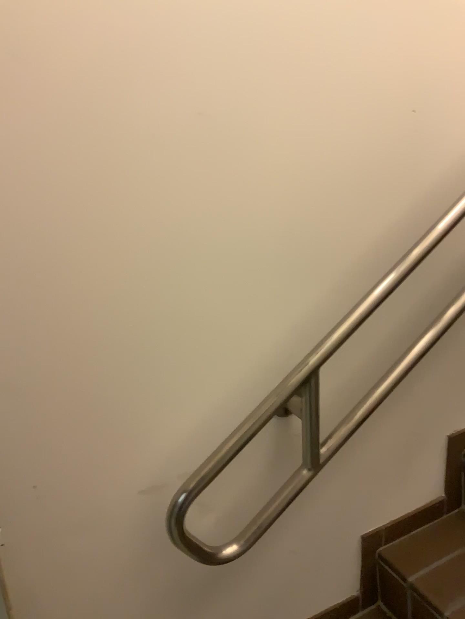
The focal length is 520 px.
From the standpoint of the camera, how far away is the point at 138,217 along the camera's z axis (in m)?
0.80

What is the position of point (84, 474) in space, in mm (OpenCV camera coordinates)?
(-246, 287, 868)

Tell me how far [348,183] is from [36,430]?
70 cm

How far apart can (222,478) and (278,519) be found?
0.19 metres

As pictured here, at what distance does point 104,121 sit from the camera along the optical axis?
29.3 inches

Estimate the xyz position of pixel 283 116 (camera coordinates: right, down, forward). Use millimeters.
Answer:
(88, -316, 876)

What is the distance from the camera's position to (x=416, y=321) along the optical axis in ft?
3.78

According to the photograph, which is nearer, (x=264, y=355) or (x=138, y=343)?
(x=138, y=343)

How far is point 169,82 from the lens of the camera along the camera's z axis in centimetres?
77

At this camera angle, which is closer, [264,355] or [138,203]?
[138,203]

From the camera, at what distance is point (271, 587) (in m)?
1.15

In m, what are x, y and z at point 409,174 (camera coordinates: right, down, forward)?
(0.36, -0.26, 1.04)

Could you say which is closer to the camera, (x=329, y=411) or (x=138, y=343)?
(x=138, y=343)

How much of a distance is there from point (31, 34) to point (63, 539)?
0.78m

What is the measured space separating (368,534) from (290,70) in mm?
1056

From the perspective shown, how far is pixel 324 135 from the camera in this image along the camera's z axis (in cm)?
92

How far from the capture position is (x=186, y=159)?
82 cm

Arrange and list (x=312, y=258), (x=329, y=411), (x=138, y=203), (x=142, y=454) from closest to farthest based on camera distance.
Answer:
(x=138, y=203) → (x=142, y=454) → (x=312, y=258) → (x=329, y=411)

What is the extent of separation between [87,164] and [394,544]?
3.71 feet

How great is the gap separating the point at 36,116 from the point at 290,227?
0.46 meters

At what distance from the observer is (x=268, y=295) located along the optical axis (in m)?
0.95

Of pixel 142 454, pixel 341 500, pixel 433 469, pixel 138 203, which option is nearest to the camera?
pixel 138 203

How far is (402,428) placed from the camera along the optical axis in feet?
4.01
